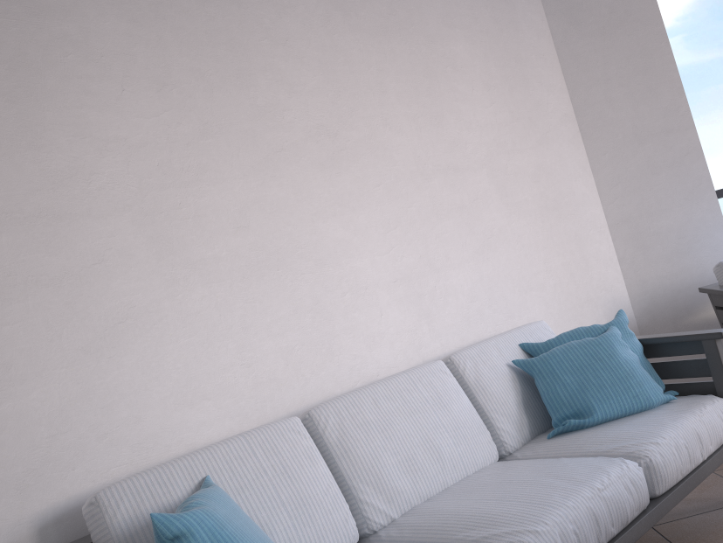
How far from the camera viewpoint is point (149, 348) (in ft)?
7.12

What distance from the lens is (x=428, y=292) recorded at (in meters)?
3.02

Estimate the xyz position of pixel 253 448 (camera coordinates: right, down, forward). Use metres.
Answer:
(-0.29, 0.47, 2.09)

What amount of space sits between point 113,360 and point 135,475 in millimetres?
346

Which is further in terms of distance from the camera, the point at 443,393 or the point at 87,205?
the point at 443,393

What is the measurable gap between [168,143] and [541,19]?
2524 millimetres

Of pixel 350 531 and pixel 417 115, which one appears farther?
pixel 417 115

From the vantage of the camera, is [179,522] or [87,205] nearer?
[179,522]

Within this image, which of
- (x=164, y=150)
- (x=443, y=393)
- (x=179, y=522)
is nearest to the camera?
(x=179, y=522)

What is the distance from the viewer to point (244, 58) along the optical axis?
2637 millimetres

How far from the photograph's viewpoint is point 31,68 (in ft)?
6.89

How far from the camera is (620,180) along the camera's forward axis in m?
4.11

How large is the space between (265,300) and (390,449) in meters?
0.61

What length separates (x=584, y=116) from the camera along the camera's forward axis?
412 cm

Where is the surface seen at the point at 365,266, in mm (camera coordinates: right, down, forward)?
(14, -19, 2818)

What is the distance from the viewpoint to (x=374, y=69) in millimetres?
3086

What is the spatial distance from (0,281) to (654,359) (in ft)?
10.7

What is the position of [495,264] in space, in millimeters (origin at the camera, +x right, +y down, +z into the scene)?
(578, -31, 3357)

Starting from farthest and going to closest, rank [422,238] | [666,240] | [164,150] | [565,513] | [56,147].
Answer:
[666,240] > [422,238] > [164,150] > [56,147] > [565,513]

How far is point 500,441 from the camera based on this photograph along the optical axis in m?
2.66

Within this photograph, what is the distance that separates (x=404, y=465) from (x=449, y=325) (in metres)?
0.85

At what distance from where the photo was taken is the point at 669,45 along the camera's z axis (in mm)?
4128

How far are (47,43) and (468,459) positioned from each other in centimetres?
178
